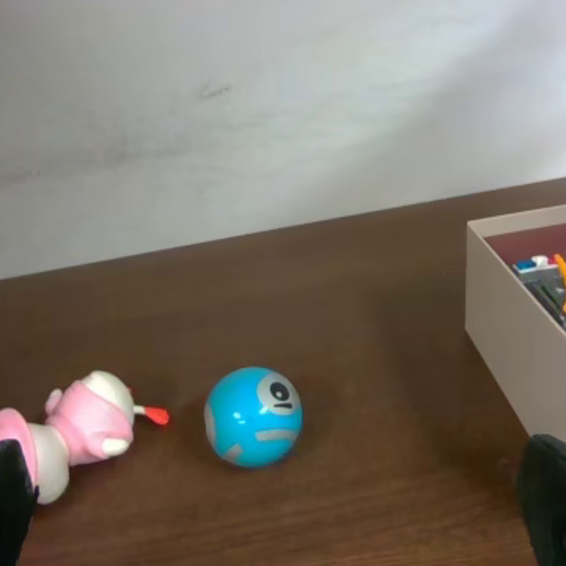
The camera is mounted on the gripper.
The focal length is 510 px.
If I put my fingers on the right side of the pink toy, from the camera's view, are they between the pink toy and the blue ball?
yes
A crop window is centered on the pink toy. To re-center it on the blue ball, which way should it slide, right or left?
right
